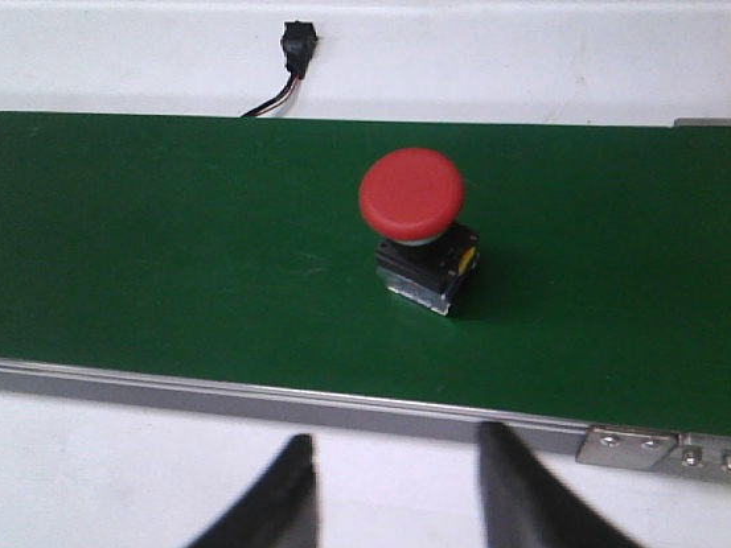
### What's the planar correction from the current tool axis to the small black connector at pixel (299,38)?
6.9 cm left, 8.2 cm up

### How close are the fingertips to the green conveyor belt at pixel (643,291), distance-wise?
19.9 cm

### Estimate depth: the small black connector at pixel (299,38).
44.7 cm

